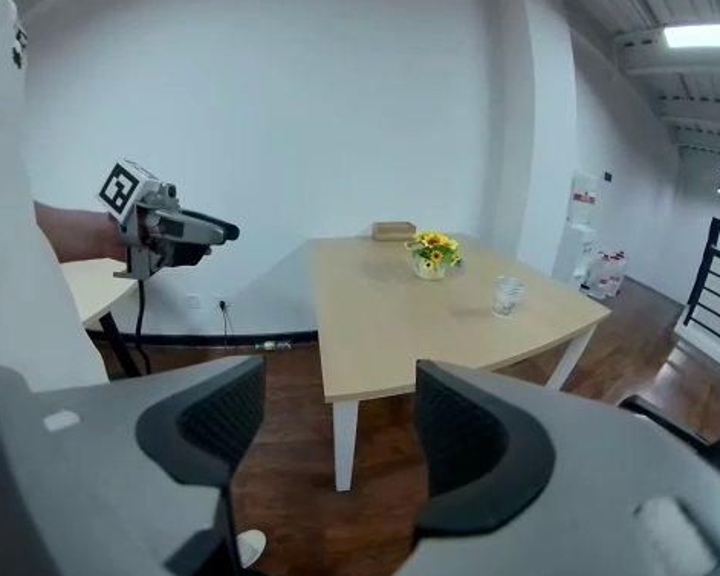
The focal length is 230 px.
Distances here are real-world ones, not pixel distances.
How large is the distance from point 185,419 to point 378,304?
2.086 feet

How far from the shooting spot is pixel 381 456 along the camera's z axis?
95.1 cm

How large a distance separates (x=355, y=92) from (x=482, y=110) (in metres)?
0.813

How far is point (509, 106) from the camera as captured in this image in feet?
3.511

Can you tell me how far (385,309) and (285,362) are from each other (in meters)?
1.010

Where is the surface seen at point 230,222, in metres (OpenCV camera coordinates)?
(-0.703, -0.342, 1.093)

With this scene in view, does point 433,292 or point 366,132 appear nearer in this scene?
point 433,292

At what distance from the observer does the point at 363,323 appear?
1.965ft

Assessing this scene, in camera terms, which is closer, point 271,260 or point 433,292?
point 433,292

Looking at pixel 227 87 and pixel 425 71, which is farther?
pixel 425 71

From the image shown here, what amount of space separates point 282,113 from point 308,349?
4.650ft

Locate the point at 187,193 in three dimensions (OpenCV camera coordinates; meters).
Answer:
(-0.919, -0.480, 0.959)

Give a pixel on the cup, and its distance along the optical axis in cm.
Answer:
(508, 295), 58.9 cm

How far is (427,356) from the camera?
501mm

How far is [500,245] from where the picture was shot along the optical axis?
147.2 centimetres

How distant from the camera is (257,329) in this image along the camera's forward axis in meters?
1.454

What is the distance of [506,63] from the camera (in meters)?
0.938

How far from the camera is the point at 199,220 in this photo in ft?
0.796
